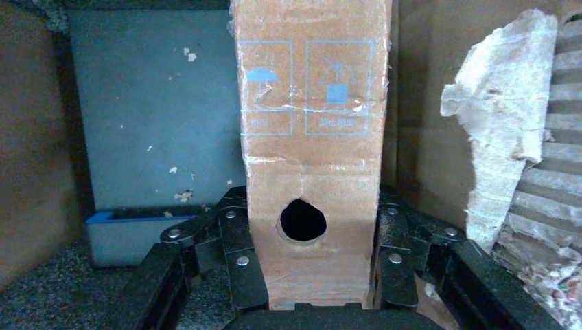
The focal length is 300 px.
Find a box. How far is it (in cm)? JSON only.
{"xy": [311, 44], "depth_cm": 9.9}
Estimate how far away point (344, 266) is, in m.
0.120
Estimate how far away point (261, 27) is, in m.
0.098
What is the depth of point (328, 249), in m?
0.118
